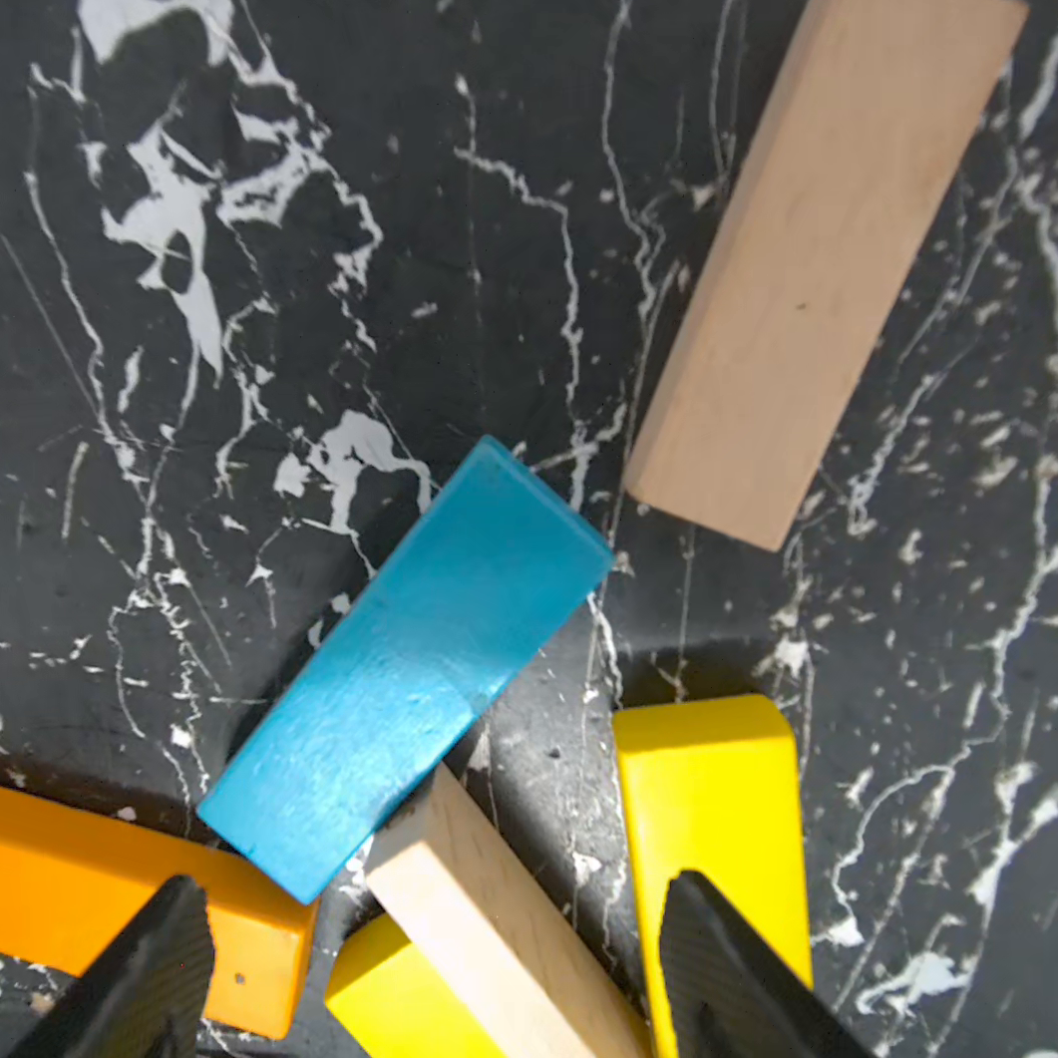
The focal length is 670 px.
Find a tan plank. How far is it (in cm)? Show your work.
Pixel: (901, 39)
Opposite edges: (729, 205), (903, 282)
Span in pixels = sqrt((903 - 729)^2 + (282 - 205)^2) = 190 px
Actual span: about 2.7 cm
Depth = focal length * actual span / span in pixels = 670 * 2.7 / 190 = 9.5 cm
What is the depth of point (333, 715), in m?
0.120
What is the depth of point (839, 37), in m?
0.091
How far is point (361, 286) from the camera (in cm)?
12.1
